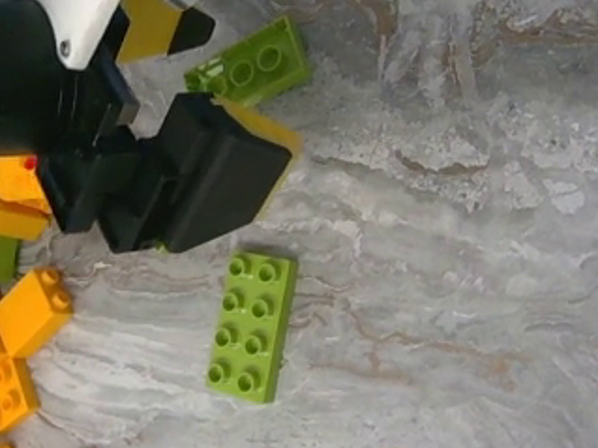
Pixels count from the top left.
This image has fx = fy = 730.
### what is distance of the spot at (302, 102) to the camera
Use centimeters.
roughly 34.9 centimeters

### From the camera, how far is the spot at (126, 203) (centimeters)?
roughly 25.8 centimeters

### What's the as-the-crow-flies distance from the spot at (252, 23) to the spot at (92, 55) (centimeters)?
roughly 15.2 centimeters

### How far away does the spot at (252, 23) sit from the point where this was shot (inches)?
roughly 14.6 inches

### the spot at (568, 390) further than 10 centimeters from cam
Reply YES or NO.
YES

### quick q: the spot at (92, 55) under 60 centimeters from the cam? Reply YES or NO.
YES

